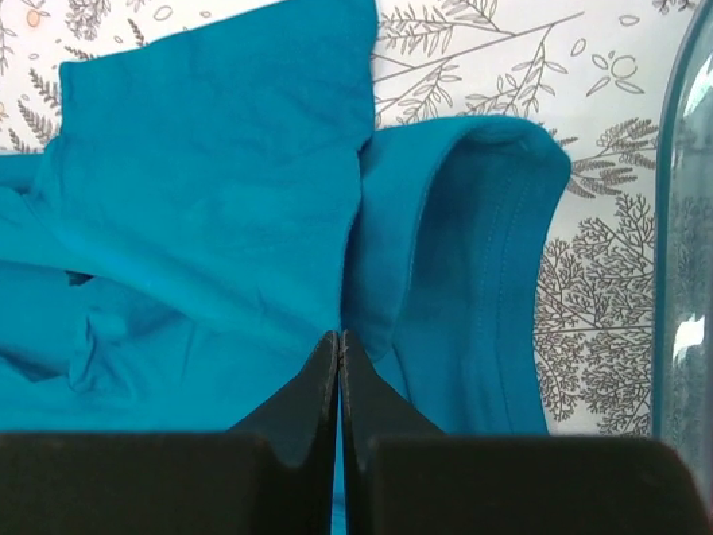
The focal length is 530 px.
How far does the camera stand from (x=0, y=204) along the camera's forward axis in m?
0.29

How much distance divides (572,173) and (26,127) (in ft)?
0.93

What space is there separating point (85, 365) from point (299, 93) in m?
0.19

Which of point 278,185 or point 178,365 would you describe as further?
point 178,365

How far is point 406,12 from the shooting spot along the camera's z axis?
21.5 centimetres

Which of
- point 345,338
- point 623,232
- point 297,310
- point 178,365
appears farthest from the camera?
point 178,365

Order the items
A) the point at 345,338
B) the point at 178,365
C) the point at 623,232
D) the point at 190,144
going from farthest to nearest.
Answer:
the point at 178,365 → the point at 190,144 → the point at 623,232 → the point at 345,338

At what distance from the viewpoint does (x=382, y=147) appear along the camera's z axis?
8.85 inches

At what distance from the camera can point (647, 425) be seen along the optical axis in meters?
0.21

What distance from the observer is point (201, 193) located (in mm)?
256

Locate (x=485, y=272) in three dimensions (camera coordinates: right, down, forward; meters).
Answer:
(0.054, 0.002, 0.222)

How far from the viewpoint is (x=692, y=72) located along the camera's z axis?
0.393ft

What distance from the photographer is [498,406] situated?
0.750 ft

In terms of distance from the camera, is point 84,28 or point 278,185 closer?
point 278,185

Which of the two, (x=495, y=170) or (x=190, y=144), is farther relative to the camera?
(x=190, y=144)

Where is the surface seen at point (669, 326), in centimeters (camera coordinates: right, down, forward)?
(7.8, 1.5, 13.3)

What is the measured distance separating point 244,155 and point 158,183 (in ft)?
0.16

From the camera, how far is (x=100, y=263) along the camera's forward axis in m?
0.27

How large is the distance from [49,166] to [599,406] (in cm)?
29.5

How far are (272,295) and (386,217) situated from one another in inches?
2.46

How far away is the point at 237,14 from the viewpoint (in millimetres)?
237

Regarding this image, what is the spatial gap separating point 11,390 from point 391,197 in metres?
0.27

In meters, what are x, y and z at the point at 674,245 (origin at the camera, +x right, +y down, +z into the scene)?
(0.077, -0.005, 0.130)
